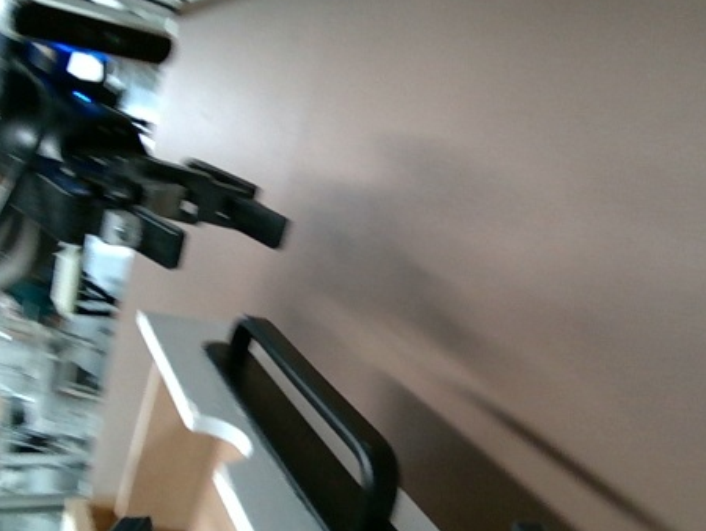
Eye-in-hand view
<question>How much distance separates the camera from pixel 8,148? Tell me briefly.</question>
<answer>I'd estimate 39.2 cm.</answer>
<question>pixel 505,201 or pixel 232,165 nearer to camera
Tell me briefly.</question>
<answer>That would be pixel 505,201.</answer>
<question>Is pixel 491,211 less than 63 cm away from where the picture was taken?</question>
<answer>yes</answer>
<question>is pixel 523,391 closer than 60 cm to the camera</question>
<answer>yes</answer>
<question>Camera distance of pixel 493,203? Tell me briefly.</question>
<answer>Roughly 39.5 cm from the viewpoint.</answer>
